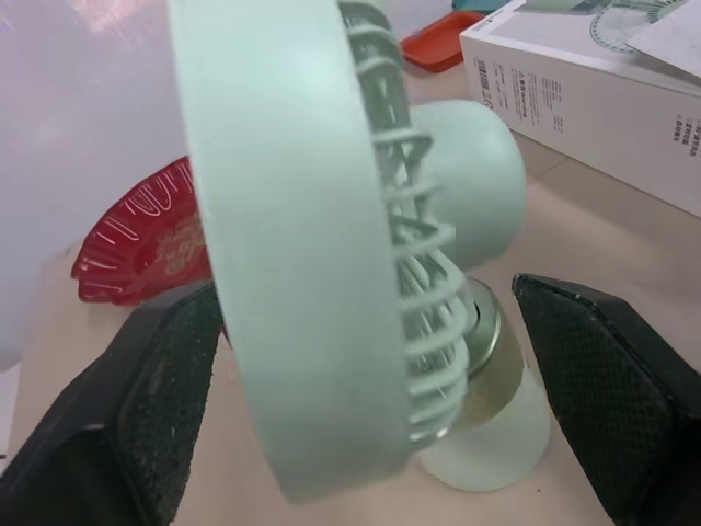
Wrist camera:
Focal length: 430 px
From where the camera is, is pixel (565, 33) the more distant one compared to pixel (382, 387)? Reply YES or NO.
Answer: YES
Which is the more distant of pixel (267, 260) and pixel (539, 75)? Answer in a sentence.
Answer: For pixel (267, 260) versus pixel (539, 75), the deeper object is pixel (539, 75).
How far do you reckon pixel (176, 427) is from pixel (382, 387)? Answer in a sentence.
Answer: The distance separating pixel (176, 427) and pixel (382, 387) is roughly 3.4 cm.
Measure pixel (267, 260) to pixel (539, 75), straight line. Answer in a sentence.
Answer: Pixel (267, 260) and pixel (539, 75) sit about 35.7 cm from each other.
